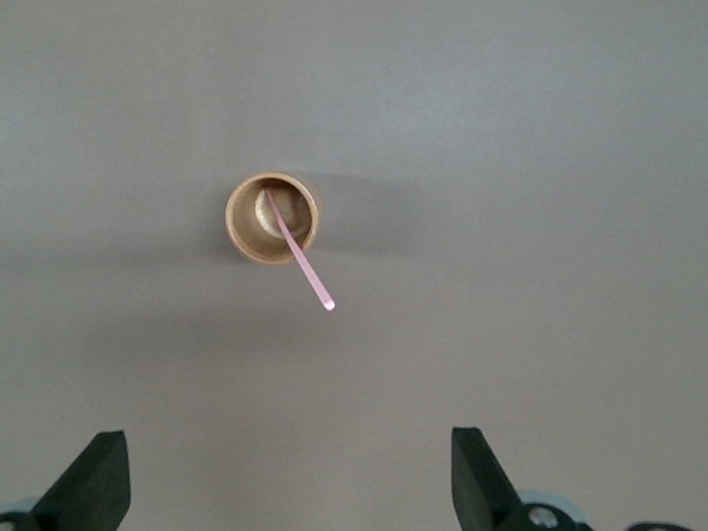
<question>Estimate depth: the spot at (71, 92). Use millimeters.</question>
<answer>The z-distance from the camera to the spot at (71, 92) is 567mm.</answer>
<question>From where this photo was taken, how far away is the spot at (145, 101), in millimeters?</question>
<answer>By my estimate, the spot at (145, 101) is 571mm from the camera.</answer>
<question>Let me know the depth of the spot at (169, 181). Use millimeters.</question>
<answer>From where the picture was taken, the spot at (169, 181) is about 588mm away.</answer>
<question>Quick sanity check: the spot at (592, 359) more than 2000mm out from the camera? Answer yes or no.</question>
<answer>No</answer>
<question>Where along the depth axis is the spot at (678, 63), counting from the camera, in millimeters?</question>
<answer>In camera coordinates, the spot at (678, 63) has a depth of 575mm.</answer>
